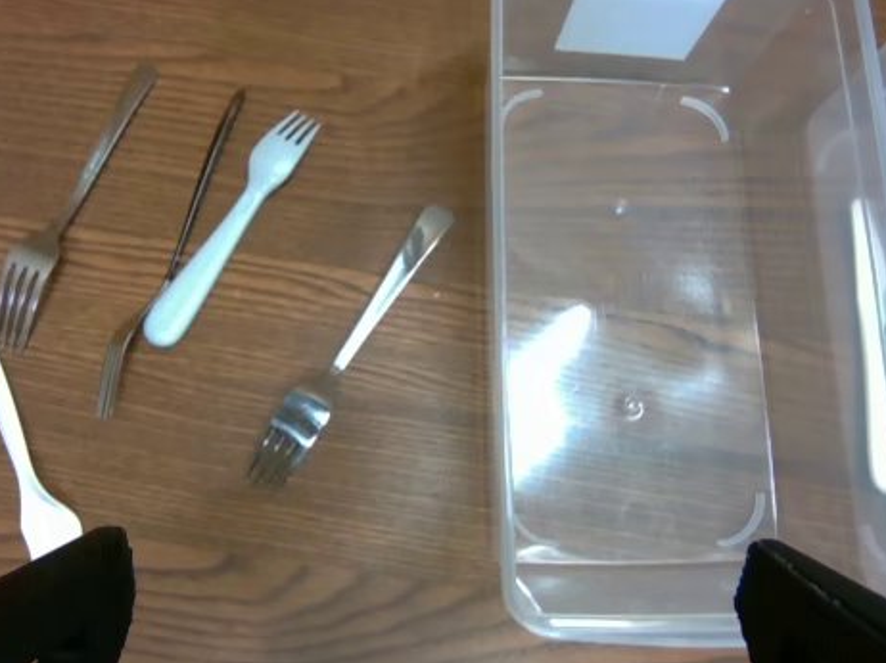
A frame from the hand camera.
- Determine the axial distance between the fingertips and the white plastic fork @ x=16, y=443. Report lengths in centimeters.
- I'd say 19 centimeters.
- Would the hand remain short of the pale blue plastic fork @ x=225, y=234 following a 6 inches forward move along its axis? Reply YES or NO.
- YES
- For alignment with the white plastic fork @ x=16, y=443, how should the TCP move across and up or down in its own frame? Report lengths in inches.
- The alignment correction needed for the white plastic fork @ x=16, y=443 in the gripper's frame is 9 inches to the left and 5 inches down.
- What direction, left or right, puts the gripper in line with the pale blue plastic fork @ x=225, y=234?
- Looks like left.
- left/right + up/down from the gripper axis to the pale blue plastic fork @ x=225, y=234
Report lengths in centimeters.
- Shift 12 centimeters to the left and 3 centimeters down.
